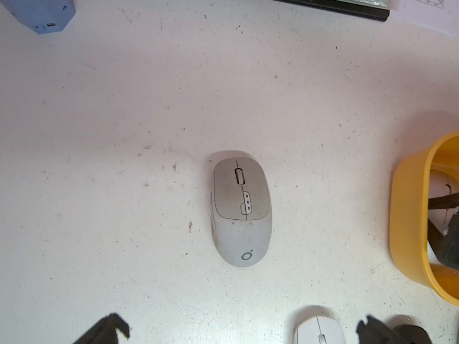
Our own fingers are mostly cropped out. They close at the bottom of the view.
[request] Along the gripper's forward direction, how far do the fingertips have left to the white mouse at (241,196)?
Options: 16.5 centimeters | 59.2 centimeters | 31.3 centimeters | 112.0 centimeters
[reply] 16.5 centimeters
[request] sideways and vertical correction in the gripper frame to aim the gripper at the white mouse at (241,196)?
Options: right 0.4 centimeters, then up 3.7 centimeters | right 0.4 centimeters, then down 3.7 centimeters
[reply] right 0.4 centimeters, then down 3.7 centimeters
